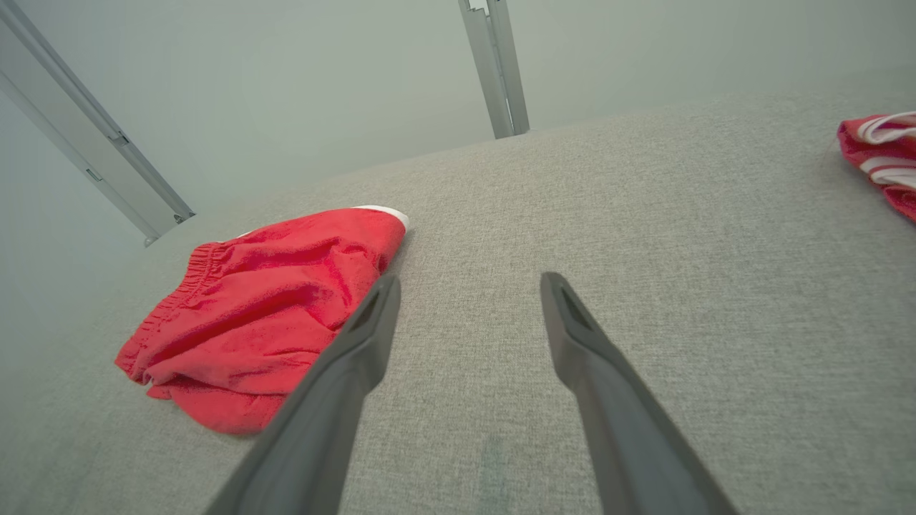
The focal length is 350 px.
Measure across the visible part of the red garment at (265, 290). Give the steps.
Actual size ≈ 15.4 cm
Opposite edges: (179, 406), (325, 211)
Size in pixels = √((325 − 179)² + (406 − 211)²) = 244 px
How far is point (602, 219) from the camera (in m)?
0.229
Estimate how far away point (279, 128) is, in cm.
76.1
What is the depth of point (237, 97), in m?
0.727
